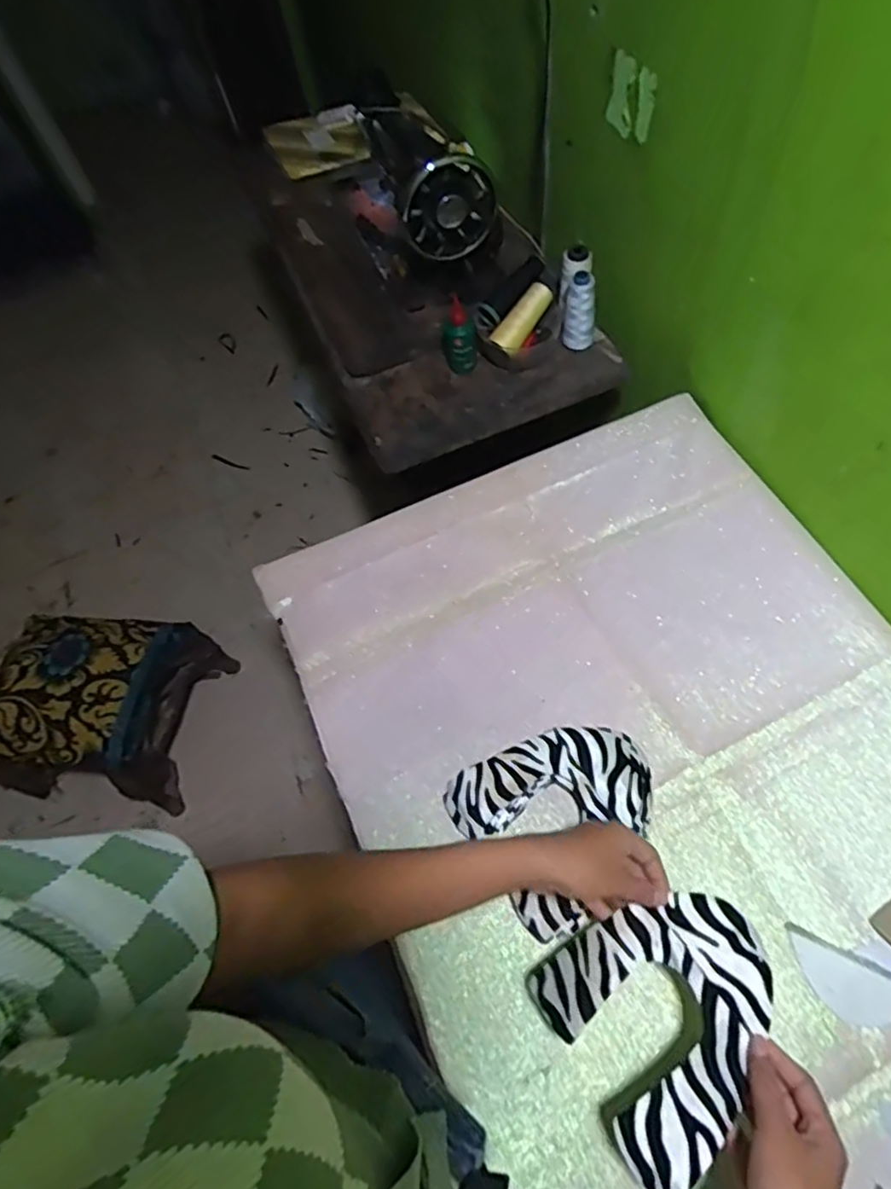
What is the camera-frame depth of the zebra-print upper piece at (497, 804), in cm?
61.4
